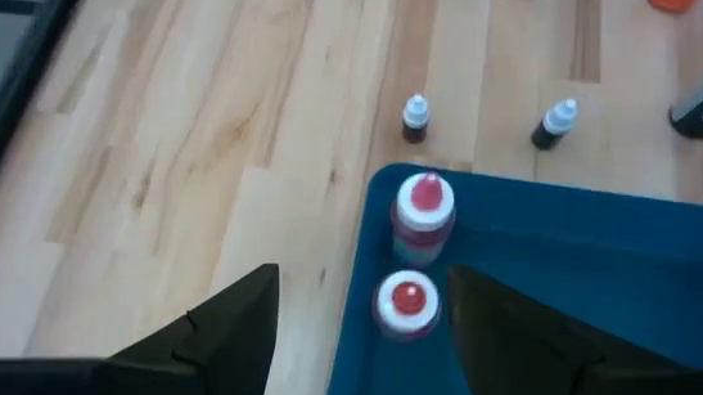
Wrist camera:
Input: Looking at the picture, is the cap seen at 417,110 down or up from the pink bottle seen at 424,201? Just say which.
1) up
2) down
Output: 1) up
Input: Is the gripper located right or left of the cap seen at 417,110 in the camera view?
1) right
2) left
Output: 2) left
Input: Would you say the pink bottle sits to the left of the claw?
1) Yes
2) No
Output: 2) No
